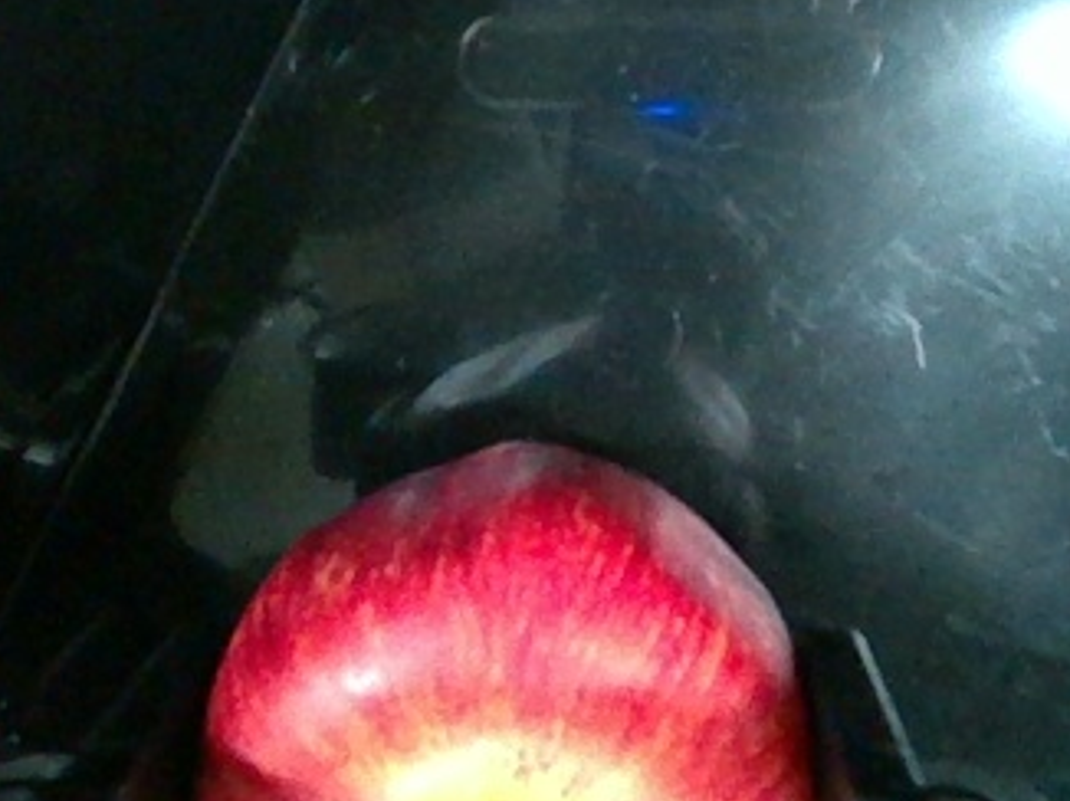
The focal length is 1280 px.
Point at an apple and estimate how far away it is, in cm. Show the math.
Pixel: (507, 766)
Edge pixels: (208, 728), (805, 728)
Apparent size = 805 - 208 = 597 px
Physical size: about 6.2 cm
Distance from the camera = focal length * physical size / apparent size = 1280 * 6.2 / 597 = 13.3 cm
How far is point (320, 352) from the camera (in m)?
0.183
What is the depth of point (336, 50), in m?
0.178
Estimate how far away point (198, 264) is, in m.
0.183
